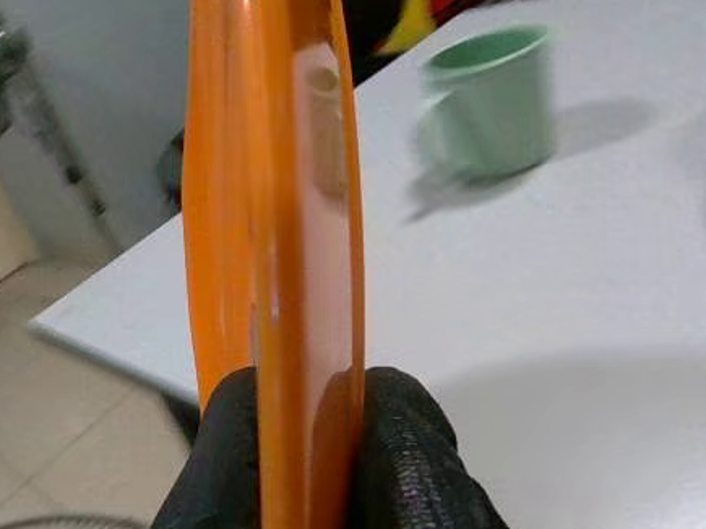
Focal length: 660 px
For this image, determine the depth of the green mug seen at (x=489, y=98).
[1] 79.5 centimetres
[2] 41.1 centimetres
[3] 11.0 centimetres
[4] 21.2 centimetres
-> [2] 41.1 centimetres
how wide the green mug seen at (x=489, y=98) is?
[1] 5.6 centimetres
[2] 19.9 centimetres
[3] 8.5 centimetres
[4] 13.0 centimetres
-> [3] 8.5 centimetres
